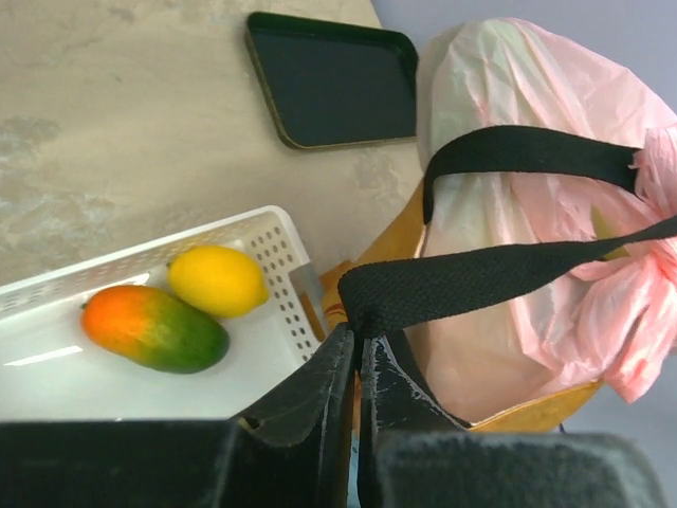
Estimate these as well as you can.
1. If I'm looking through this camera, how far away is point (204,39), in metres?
0.546
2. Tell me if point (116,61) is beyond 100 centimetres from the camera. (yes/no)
no
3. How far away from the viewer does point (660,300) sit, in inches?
8.6
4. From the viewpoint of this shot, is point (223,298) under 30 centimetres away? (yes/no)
no
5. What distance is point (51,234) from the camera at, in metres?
0.413
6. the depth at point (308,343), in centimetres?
48.5
